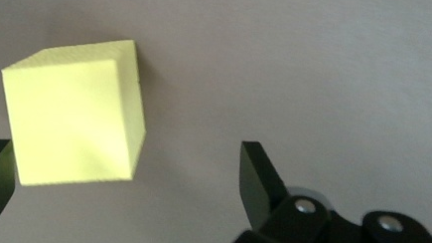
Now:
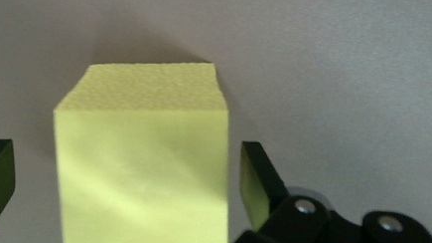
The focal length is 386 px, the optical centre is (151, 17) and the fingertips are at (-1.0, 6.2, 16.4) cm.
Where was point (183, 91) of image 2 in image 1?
[95, 53]
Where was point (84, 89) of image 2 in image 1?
[29, 59]
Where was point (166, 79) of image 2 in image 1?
[90, 50]
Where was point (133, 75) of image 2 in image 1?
[69, 50]
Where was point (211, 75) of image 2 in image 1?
[125, 45]
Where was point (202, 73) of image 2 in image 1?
[118, 45]
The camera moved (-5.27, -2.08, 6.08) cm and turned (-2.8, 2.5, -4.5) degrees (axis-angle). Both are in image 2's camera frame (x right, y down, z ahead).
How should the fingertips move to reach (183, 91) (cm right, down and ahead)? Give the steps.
In image 1: (95, 53)
Lens distortion: small
Without the rotation = (95, 53) rotated by (2.8, -2.5, 4.5) degrees = (76, 29)
Shift in x = 76 - 183 = -107 px
Pixels from centre = 76 - 151 = -75 px
Depth = (focal length · move right - pixels from centre · move ahead) / shift = (386 · (-5.27) - (-75) · 6.08) / (-107) = (-2034.22 - (-456)) / (-107) = -1578.22 / (-107) = 14.7 cm
Right of the camera = (x - centre x) · depth / focal length = (183 - 151) · 14.7 / 386 = 1.2 cm
Down from the camera = (y - centre y) · depth / focal length = (91 - 17) · 14.7 / 386 = 2.8 cm
From the fingertips = (right, down, depth) - fingertips = (1.2, 2.8, 14.7) - (-1.0, 6.2, 16.4) = (2.2, -3.4, -1.7) cm
If I closed now, would that point be between the fingertips? no
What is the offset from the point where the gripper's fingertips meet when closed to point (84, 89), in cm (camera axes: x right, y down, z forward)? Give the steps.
In image 1: (29, 59)
Lens distortion: small
Without the rotation = (29, 59) rotated by (2.8, -2.5, 4.5) degrees = (8, 30)
Shift in x = 8 - 84 = -76 px
Pixels from centre = 8 - 151 = -143 px
Depth = (focal length · move right - pixels from centre · move ahead) / shift = (386 · (-5.27) - (-143) · 6.08) / (-76) = (-2034.22 - (-869.44)) / (-76) = -1164.78 / (-76) = 15.3 cm
Right of the camera = (x - centre x) · depth / focal length = (84 - 151) · 15.3 / 386 = -2.7 cm
Down from the camera = (y - centre y) · depth / focal length = (89 - 17) · 15.3 / 386 = 2.9 cm
From the fingertips = (right, down, depth) - fingertips = (-2.7, 2.9, 15.3) - (-1.0, 6.2, 16.4) = (-1.7, -3.3, -1.1) cm
If I closed now, would that point be between the fingertips? no
